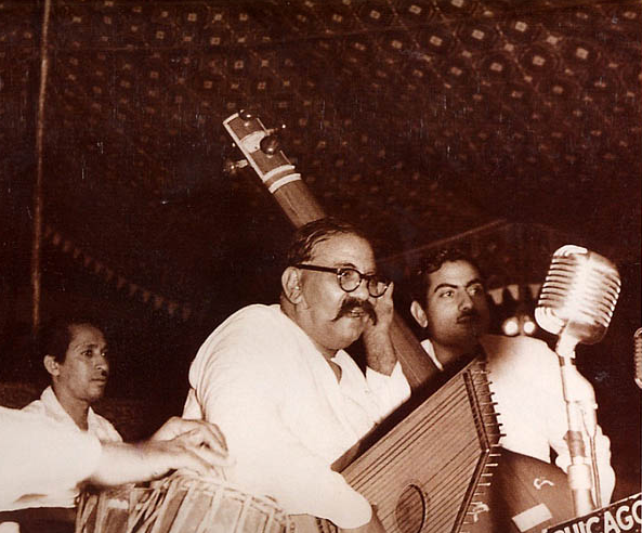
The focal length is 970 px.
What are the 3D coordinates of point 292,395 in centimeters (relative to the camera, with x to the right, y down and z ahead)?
(-11, 51, 385)

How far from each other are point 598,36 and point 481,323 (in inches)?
52.1

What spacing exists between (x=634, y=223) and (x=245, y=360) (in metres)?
1.72

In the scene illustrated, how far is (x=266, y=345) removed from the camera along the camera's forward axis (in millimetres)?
3920

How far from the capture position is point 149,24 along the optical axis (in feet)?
13.8

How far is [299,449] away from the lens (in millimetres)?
3761

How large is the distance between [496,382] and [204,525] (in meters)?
1.29

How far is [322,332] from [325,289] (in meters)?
0.17

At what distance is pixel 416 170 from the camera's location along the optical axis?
414 centimetres

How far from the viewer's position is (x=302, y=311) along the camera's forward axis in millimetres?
3982

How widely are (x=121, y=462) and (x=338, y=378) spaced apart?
92cm

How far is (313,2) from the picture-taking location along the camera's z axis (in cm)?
420

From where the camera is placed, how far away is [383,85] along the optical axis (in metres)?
4.16

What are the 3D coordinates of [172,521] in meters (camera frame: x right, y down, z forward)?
(-0.56, 0.97, 3.67)

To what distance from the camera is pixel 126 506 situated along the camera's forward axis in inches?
146

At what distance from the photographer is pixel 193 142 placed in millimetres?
4125

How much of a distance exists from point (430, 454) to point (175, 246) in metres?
1.34

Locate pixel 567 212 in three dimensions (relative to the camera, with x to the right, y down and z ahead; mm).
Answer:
(1046, -227, 4102)
